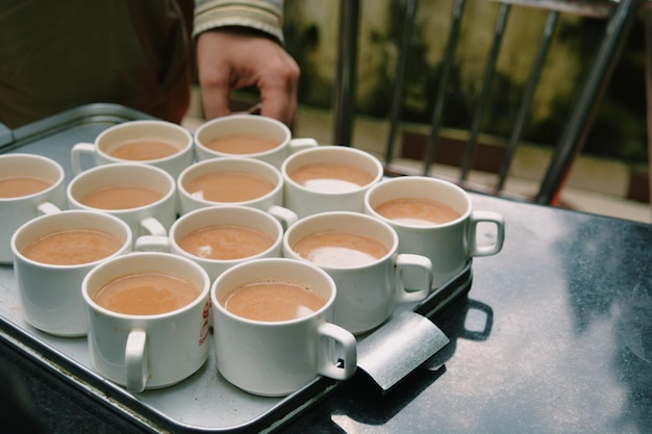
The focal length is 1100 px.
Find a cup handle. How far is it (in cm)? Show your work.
Position in the image: (135, 360)
Edge pixels: (135, 390), (136, 330)
Span in the image = sqrt((136 - 135)**2 + (390 - 330)**2) = 60 px
Real span ~ 3.9 cm
Distance from the camera = focal length * real span / span in the image = 1100 * 3.9 / 60 = 71.5 cm
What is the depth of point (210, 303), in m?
0.755
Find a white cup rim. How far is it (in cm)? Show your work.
Position in the image: (130, 258)
Edge pixels: (81, 287), (209, 284)
Span in the image = sqrt((209 - 81)**2 + (287 - 284)**2) = 128 px
Real span ~ 8.7 cm
Distance from the camera = focal length * real span / span in the image = 1100 * 8.7 / 128 = 74.8 cm
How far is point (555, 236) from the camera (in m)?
0.935
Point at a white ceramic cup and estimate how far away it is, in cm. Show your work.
Position in the image: (364, 278)
Edge pixels: (299, 220), (417, 301)
Span in the image = sqrt((417 - 299)**2 + (301 - 220)**2) = 143 px
Real span ~ 10.3 cm
Distance from the camera = focal length * real span / span in the image = 1100 * 10.3 / 143 = 79.2 cm
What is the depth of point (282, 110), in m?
1.099
